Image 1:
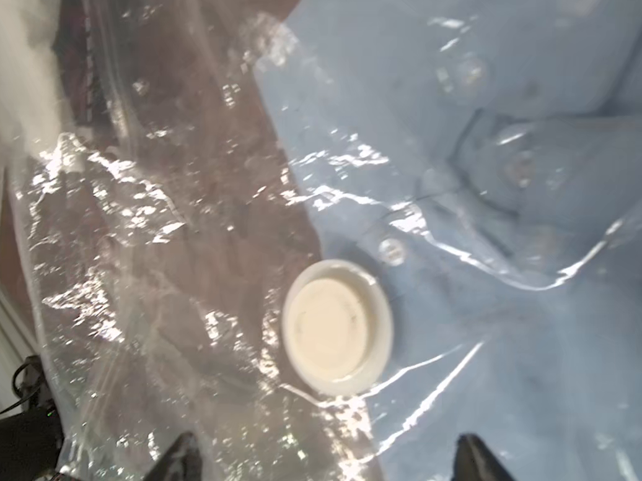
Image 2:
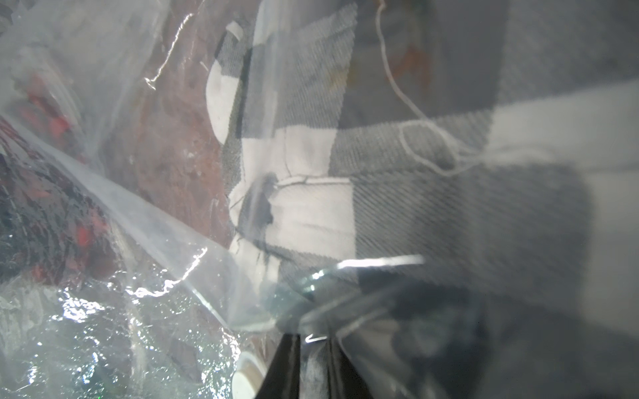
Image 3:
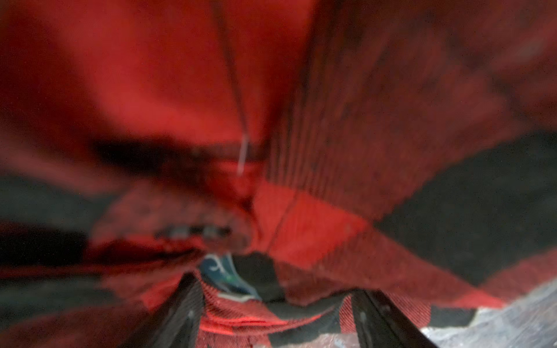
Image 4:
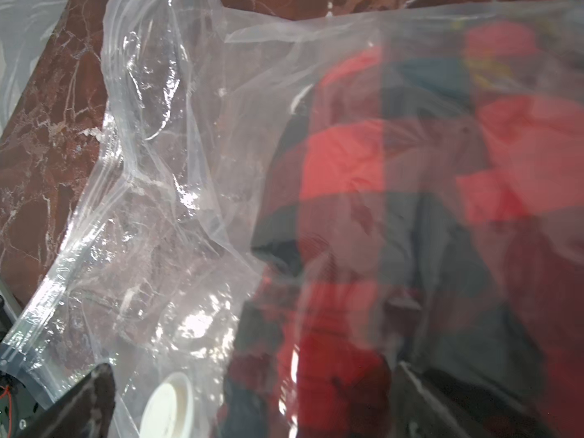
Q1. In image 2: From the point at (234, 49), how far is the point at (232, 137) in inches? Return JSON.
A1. {"estimate_in": 1.8}

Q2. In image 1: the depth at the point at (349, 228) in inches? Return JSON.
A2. {"estimate_in": 7.8}

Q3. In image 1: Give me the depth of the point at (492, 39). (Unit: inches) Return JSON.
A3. {"estimate_in": 6.1}

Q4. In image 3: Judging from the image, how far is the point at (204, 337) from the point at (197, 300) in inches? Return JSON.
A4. {"estimate_in": 1.5}

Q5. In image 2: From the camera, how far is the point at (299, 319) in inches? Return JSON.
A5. {"estimate_in": 4.1}

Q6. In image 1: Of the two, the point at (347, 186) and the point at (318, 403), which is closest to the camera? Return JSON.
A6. {"estimate": "point at (347, 186)"}

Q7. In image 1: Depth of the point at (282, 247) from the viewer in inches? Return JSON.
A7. {"estimate_in": 9.3}

